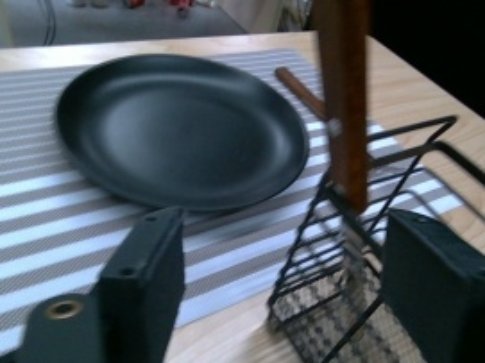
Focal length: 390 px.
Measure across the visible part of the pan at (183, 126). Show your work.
Physical span ≈ 20.5 cm
Edges: (55, 117), (309, 148)
Span in the image = √((309 − 55)² + (148 − 117)²) = 256 px
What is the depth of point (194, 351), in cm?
22.7
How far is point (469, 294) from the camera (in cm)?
6.9
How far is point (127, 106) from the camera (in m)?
0.351
